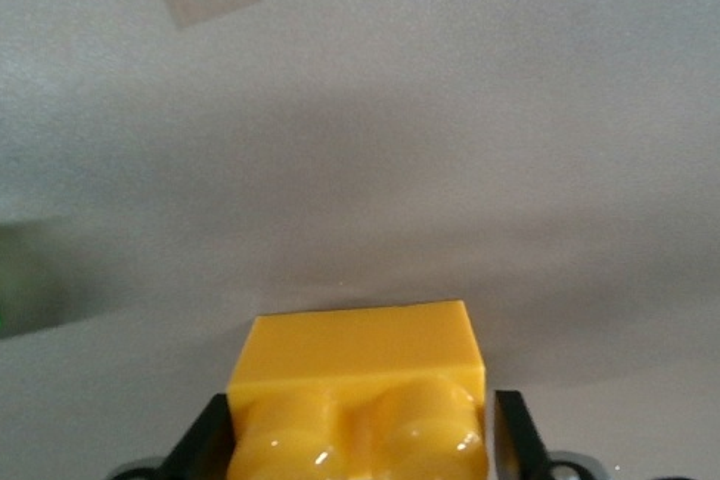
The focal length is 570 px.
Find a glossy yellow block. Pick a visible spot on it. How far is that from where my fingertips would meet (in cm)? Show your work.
Where the fingertips would meet: pixel (369, 414), depth ≈ 16.4 cm
Glossy yellow block: pixel (344, 395), depth ≈ 13.6 cm
Ahead = object depth - fingertip depth = 13.6 - 16.4 = -2.8 cm
Right of the fingertips ≈ -0.4 cm
Down from the fingertips ≈ -1.5 cm
Straight-line distance = √(ahead² + right² + down²) = √((-2.8)² + (-0.4)² + (-1.5)²) = 3.2 cm
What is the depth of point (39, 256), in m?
0.159
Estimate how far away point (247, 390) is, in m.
0.135
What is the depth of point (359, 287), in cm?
16.8
